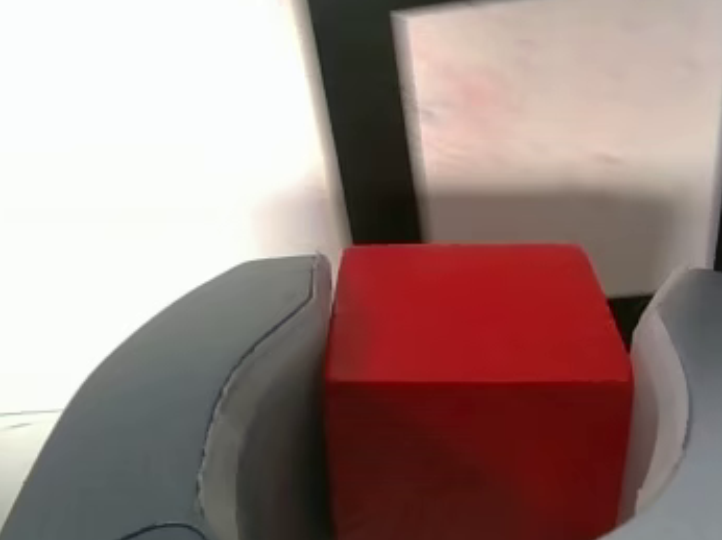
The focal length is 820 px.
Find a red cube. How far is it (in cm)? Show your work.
Location: (474, 361)
Endpoints: (326, 417), (629, 406)
Size in the image = √((629 - 326)² + (417 - 406)²) = 303 px
Physical size ≈ 3.8 cm
Depth = focal length × physical size / size in the image = 820 × 3.8 / 303 = 10.3 cm
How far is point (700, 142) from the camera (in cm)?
16.1
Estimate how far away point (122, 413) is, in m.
0.09
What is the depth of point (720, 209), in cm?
16.9
